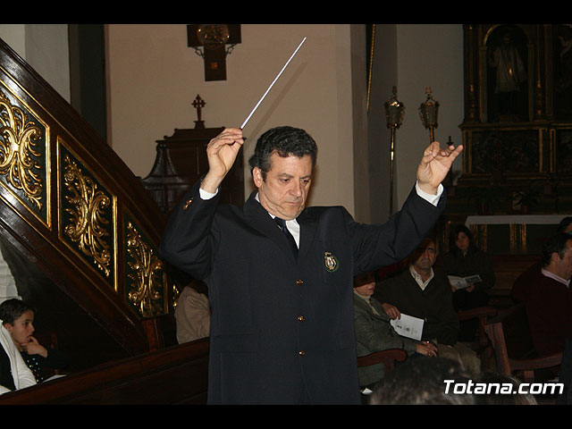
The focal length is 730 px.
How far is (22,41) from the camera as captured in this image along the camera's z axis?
5.01m

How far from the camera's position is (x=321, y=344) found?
2.30 metres

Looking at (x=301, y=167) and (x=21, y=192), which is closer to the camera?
(x=301, y=167)

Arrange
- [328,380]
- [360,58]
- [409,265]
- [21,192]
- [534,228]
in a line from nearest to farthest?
[328,380], [21,192], [409,265], [360,58], [534,228]

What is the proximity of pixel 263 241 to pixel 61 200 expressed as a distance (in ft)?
6.94

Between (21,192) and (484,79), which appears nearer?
(21,192)

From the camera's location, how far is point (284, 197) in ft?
7.68

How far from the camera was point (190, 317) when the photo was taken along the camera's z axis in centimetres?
456

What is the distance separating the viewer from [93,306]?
4168mm

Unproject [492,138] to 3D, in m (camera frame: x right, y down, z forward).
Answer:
(3.98, -1.45, 14.14)

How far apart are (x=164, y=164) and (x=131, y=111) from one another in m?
1.02

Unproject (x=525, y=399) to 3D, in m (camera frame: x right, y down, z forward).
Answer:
(0.43, 0.33, 1.33)

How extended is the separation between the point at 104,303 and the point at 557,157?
1178 cm

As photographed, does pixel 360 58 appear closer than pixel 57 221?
No

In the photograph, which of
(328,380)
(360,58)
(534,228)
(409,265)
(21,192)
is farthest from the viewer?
(534,228)

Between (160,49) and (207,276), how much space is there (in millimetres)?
5863

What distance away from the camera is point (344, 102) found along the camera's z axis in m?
7.50

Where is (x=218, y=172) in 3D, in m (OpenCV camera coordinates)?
(-0.21, -0.13, 2.24)

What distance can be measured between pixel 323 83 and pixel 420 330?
3.15 m

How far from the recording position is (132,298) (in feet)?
14.6

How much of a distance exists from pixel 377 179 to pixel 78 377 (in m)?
7.94

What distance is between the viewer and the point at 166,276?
4773 mm

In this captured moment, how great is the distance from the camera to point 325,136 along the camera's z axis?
7.52 meters
